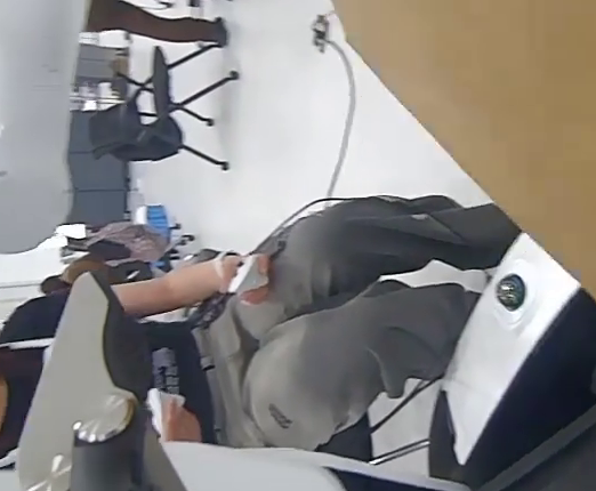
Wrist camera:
Query: If I'm looking through this camera, how far away is pixel 250,88? Answer in a sentence.
Result: In camera coordinates, pixel 250,88 has a depth of 301 cm.
Query: Tell me if pixel 322,222 is beyond 50 cm from the camera. Reply YES or NO.
Result: YES
Query: Could you work out the distance between pixel 254,399 and pixel 322,222? Answer in a sentence.
Result: The distance from pixel 254,399 to pixel 322,222 is 33 cm.
Query: Is pixel 286,6 or is pixel 154,183 the farther one from the camera? Answer in a sentence.
Result: Of the two, pixel 286,6 and pixel 154,183, the farther is pixel 154,183.
Query: I need the actual distance from pixel 250,88 to pixel 286,6, not the on-screen one. Answer in a sentence.
Result: Going straight from pixel 250,88 to pixel 286,6 covers 62 cm.
Query: what is distance of pixel 47,79 to the camera
Answer in a sentence.
Result: The depth of pixel 47,79 is 55 cm.
Query: how far behind pixel 254,399, depth-wise, is pixel 370,98? Answer in a sentence.
Result: Taking pixel 254,399 as the reference, pixel 370,98 is farther away by 82 cm.
